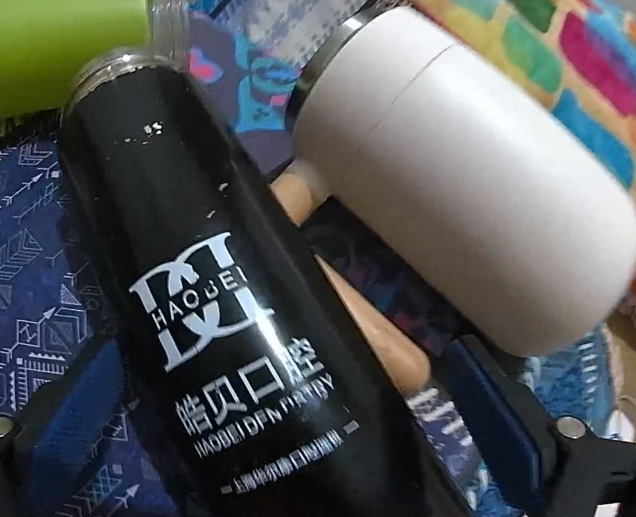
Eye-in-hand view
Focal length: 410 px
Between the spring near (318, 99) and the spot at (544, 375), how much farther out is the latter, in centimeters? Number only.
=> not in view
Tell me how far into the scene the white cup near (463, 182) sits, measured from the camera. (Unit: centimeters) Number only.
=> 12.3
